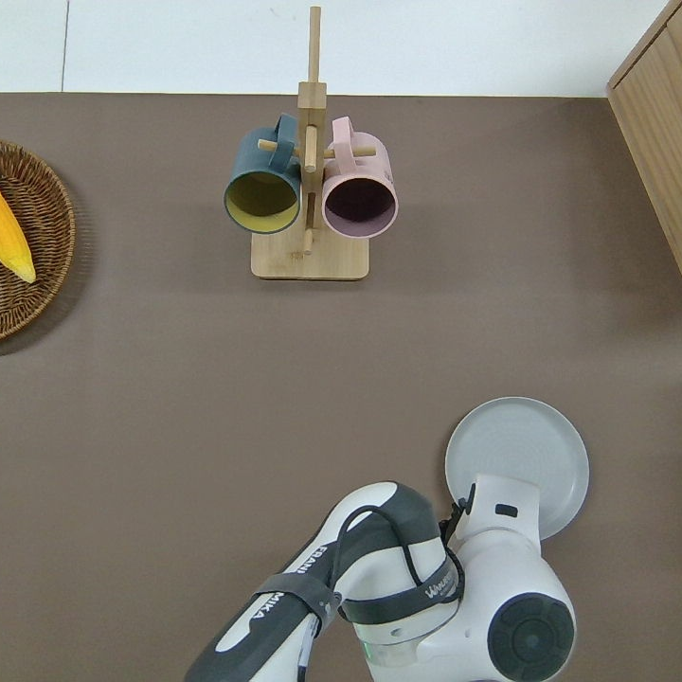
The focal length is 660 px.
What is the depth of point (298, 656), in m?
0.449
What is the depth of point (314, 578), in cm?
48.6
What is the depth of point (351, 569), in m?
0.504
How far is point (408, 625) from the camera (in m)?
0.530
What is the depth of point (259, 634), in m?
0.445
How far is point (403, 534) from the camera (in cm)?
53.2
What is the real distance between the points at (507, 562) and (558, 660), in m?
0.079
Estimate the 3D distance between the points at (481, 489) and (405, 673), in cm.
18.9
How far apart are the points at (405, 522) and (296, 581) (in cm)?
10.2
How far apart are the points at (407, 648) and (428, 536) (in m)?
0.089
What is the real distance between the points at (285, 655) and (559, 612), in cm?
21.2
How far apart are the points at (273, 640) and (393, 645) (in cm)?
13.5
